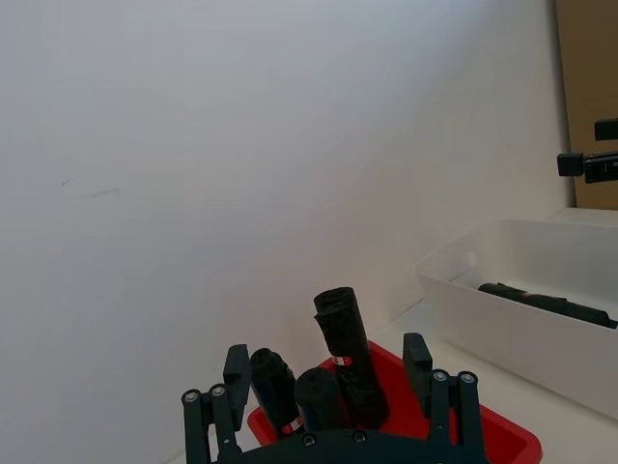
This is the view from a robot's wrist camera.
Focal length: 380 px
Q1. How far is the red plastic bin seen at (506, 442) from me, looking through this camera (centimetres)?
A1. roughly 31 centimetres

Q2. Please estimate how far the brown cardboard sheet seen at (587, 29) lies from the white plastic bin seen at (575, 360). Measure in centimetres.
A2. roughly 65 centimetres

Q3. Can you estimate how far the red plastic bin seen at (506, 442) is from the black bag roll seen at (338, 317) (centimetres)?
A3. roughly 18 centimetres

